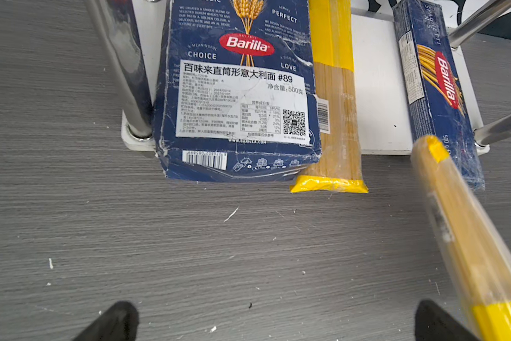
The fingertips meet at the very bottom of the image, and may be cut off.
Tell me the gap between the fingertips and the yellow pasta package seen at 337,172. Measure in cm. Leave out the unit.
22.4
Approach-axis distance from fingertips to the slim barilla box seen at 437,107, please. Measure in cm. Leave out the unit.
30.1
Determine the axial distance between the fingertips and the wide blue Barilla pack seen at 236,119. Measure in cm. Leave out the unit.
17.1
